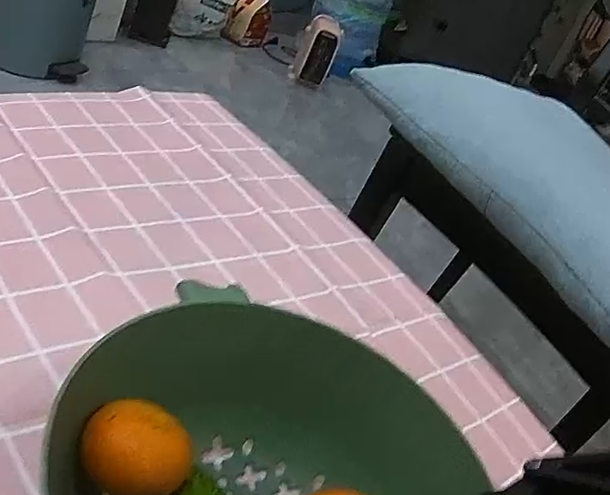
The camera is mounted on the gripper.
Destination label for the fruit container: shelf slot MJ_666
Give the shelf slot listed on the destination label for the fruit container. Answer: MJ_666
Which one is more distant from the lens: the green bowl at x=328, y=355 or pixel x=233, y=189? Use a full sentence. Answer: Comparing the green bowl at x=328, y=355 with pixel x=233, y=189, the object at greater depth is pixel x=233, y=189.
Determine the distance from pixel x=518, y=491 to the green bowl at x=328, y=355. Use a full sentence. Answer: Pixel x=518, y=491 and the green bowl at x=328, y=355 sit about 12.2 cm from each other.
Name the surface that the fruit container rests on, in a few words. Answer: A table with a checked tablecloth
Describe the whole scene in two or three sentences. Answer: A green basket with cut-out holes in its base holds orange fruit and a bit of something leafy green, on a table with a pink and white checked cloth. To the right is a dark-legged seat with a light blue cushion. Behind them, a grey floor leads to a bin and assorted household items along the far side of the room.
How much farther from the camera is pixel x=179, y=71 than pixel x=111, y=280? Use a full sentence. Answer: Pixel x=179, y=71 is more remote from the camera than pixel x=111, y=280 by 152.8 cm.
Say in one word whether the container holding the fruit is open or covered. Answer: Open
